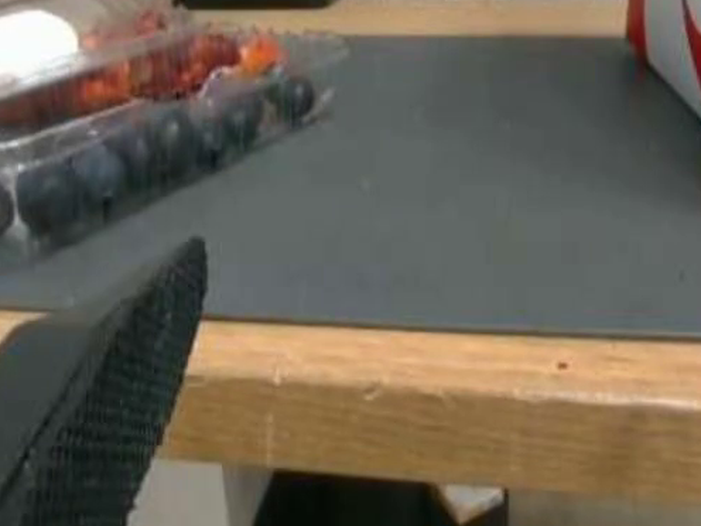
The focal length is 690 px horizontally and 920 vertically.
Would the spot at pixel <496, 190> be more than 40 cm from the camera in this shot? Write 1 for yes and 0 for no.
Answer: 0
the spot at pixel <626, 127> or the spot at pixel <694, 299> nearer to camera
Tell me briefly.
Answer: It looks like the spot at pixel <694, 299> is nearer.
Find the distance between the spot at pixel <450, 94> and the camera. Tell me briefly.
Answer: The spot at pixel <450, 94> sits about 39.3 cm away.
